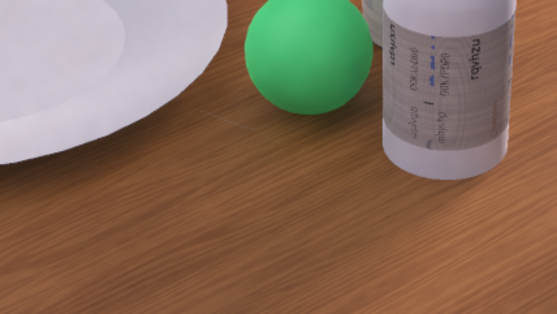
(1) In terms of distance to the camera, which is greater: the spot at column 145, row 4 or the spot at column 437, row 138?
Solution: For the spot at column 145, row 4 versus the spot at column 437, row 138, the deeper object is the spot at column 145, row 4.
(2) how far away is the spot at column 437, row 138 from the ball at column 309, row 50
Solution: The spot at column 437, row 138 lies at a distance from the ball at column 309, row 50 of about 2.6 in.
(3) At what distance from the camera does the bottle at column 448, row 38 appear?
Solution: The z-distance from the camera to the bottle at column 448, row 38 is 23.7 in.
